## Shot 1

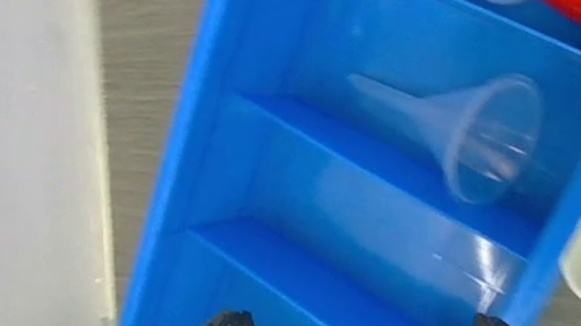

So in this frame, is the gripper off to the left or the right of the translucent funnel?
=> left
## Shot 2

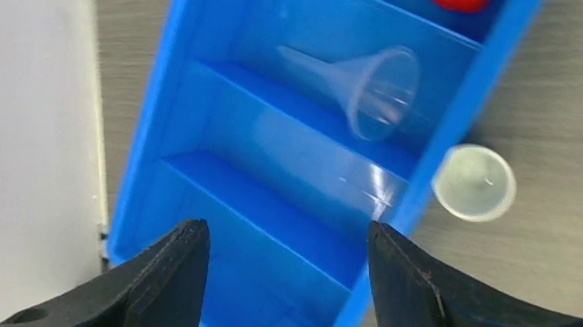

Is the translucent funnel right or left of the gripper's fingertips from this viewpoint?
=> right
